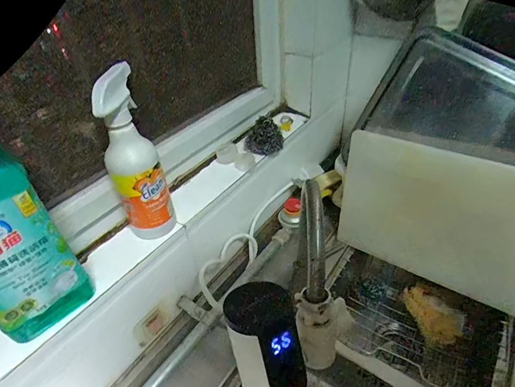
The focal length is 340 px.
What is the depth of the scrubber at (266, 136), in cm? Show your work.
Opposite edges: (244, 141), (284, 141)
Actual size ≈ 7.5 cm
Size in the image = 284 - 244 = 40 px
Depth = focal length · actual size / size in the image = 340 · 7.5 / 40 = 63.8 cm
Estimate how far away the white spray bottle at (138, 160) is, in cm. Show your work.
Opposite edges: (104, 72), (157, 238)
Actual size ≈ 22.8 cm
Size in the image = √((157 - 104)² + (238 - 72)²) = 174 px
Depth = focal length · actual size / size in the image = 340 · 22.8 / 174 = 44.6 cm
